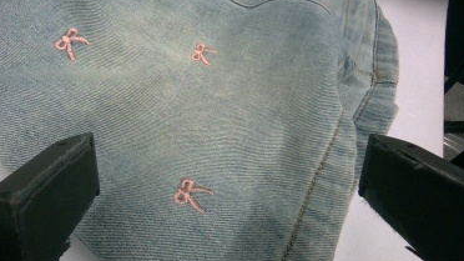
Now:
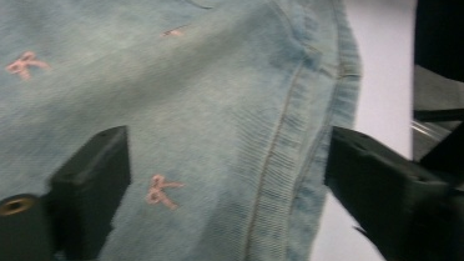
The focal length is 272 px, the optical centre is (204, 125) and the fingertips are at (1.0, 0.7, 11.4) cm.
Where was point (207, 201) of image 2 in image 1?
[239, 211]
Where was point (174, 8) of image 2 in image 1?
out of view
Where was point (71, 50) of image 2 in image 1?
[110, 28]
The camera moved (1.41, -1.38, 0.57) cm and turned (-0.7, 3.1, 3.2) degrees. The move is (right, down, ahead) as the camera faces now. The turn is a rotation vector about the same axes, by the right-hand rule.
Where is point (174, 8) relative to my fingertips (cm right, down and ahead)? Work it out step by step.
Same point in image 1: out of view, so can't triangulate
Depth ~ 19.4 cm
Right of the camera = (x - centre x) * depth / focal length = (174 - 204) * 19.4 / 272 = -2.1 cm
Down from the camera = (y - centre y) * depth / focal length = (8 - 125) * 19.4 / 272 = -8.3 cm
From the fingertips = (right, down, depth) - fingertips = (-2.1, -8.3, 19.4) - (1.0, 0.7, 11.4) = (-3.1, -9.0, 8.0) cm
Between the fingers? no
